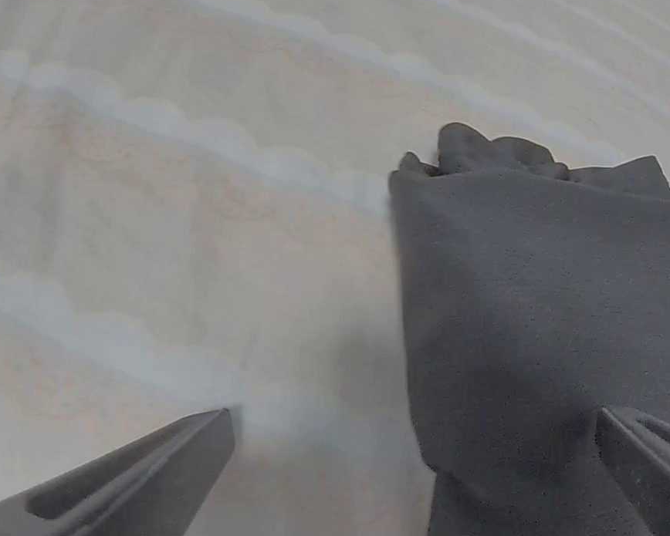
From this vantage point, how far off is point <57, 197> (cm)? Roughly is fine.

Roughly 12 centimeters.

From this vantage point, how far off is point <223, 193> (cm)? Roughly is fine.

Roughly 14 centimeters.

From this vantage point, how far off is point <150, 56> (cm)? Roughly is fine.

Roughly 15 centimeters.

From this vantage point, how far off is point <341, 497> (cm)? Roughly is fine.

Roughly 10 centimeters.

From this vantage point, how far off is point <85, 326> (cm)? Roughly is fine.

Roughly 11 centimeters.

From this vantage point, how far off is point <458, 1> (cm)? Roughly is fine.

Roughly 20 centimeters.

